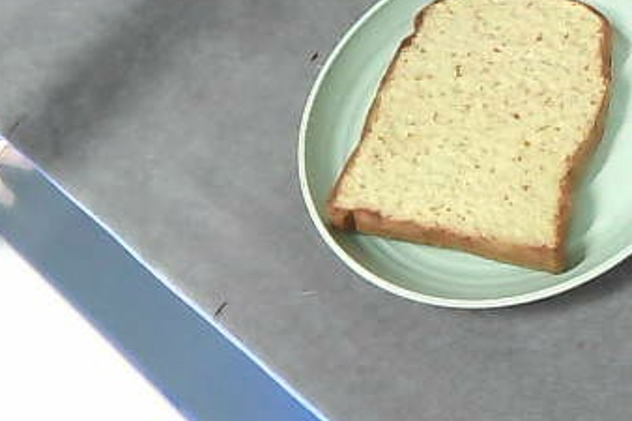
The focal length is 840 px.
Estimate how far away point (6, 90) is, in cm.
56.8
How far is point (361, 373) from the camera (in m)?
0.404
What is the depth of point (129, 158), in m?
0.506
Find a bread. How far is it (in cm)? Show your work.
Position in the image: (488, 113)
Endpoints: (376, 97), (598, 142)
Size in the image = sqrt((598 - 376)**2 + (142 - 97)**2) = 227 px
Actual size ~ 11.2 cm
Distance from the camera = focal length * actual size / size in the image = 840 * 11.2 / 227 = 41.4 cm
